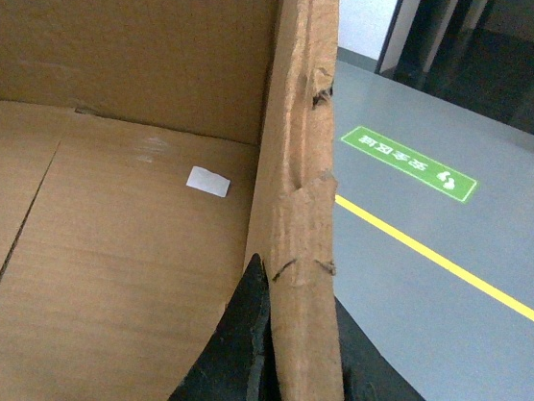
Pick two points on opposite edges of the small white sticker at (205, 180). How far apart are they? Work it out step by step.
Actual size ≈ 3.0 cm
Endpoints: (189, 175), (227, 187)
Size in pixels = √((227 − 189)² + (187 − 175)²) = 40 px
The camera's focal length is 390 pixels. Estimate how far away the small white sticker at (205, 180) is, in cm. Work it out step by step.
Distance = focal length × actual size / size in pixels = 390 × 3.0 / 40 = 29.2 cm
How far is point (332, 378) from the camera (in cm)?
6.1
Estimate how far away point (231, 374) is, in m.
0.06
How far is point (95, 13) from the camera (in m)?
0.22
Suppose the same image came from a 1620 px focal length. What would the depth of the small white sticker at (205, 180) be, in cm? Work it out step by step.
Distance = focal length × actual size / size in pixels = 1620 × 3.0 / 40 = 121.5 cm
